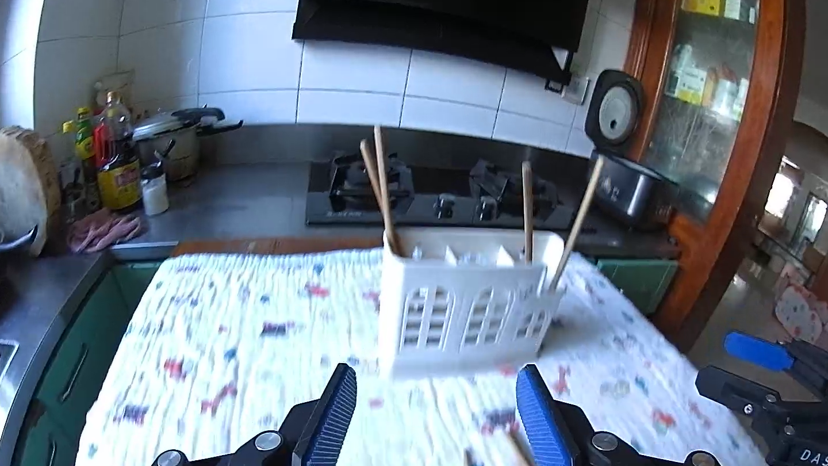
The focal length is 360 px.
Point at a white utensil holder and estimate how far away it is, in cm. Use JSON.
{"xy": [463, 306], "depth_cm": 32.7}
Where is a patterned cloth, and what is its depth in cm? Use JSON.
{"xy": [230, 340], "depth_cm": 35.9}
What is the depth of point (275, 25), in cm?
74.5
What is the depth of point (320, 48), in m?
0.833
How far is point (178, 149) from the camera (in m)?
0.696
